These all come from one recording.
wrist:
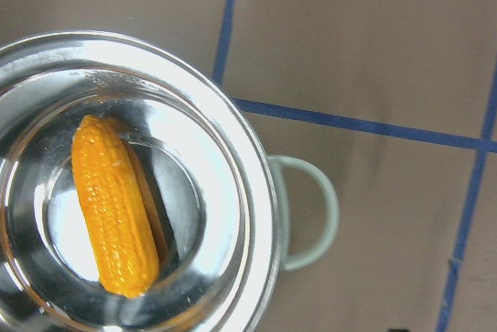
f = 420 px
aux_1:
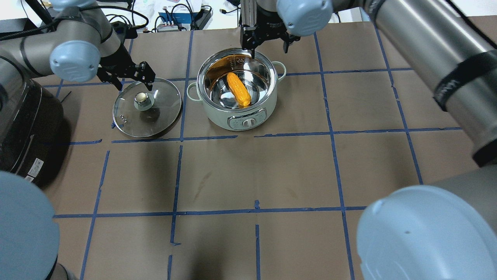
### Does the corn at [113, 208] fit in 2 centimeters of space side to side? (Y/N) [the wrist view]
N

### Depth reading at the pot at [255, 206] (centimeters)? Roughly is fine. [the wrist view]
approx. 25 centimeters

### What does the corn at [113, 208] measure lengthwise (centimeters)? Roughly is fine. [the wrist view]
approx. 13 centimeters

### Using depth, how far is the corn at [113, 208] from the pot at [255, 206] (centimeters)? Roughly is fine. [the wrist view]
approx. 11 centimeters

